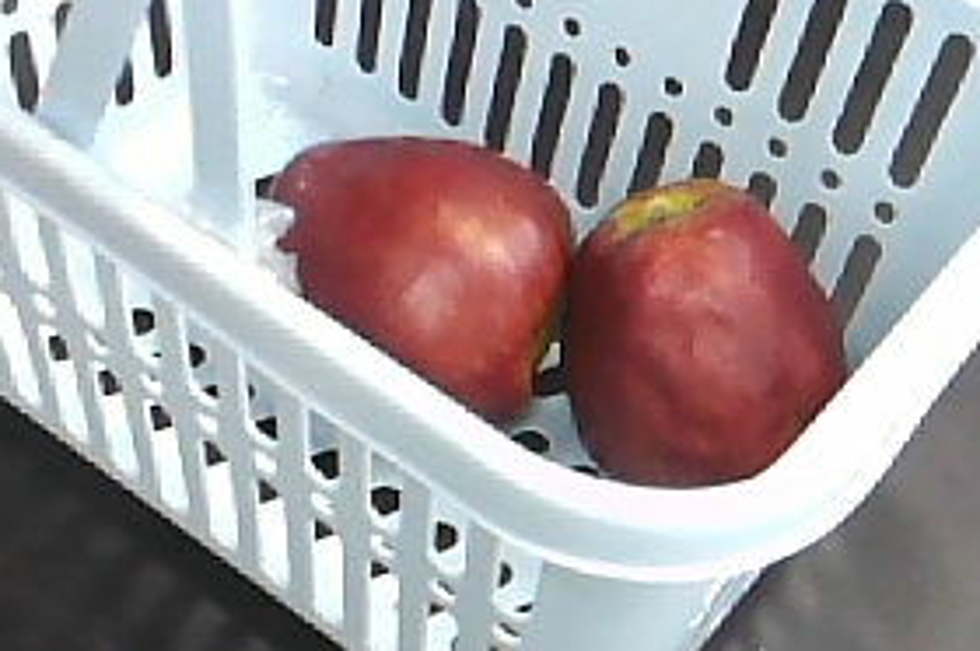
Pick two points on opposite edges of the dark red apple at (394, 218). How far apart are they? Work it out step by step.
Real span ≈ 7.7 cm
Opposite edges: (299, 155), (553, 323)
Apparent span = √((553 − 299)² + (323 − 155)²) = 305 px
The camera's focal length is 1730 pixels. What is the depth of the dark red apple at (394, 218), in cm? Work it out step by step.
Depth = focal length × real span / apparent span = 1730 × 7.7 / 305 = 43.7 cm
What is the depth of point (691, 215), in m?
0.42
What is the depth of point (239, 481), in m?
0.39
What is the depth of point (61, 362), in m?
0.42
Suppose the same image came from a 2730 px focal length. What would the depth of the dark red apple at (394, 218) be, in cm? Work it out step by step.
Depth = focal length × real span / apparent span = 2730 × 7.7 / 305 = 68.9 cm
